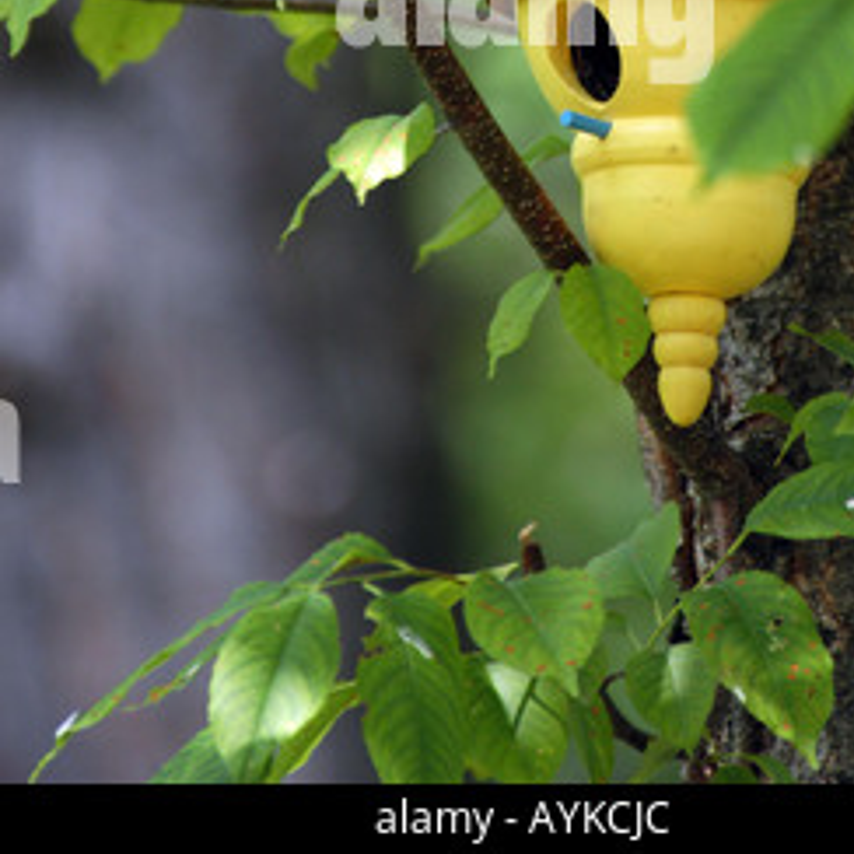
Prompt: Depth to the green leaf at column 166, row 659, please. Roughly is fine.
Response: 1112 mm

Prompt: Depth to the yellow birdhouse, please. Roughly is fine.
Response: 1235 mm

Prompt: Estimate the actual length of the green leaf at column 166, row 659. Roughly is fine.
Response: 116 mm

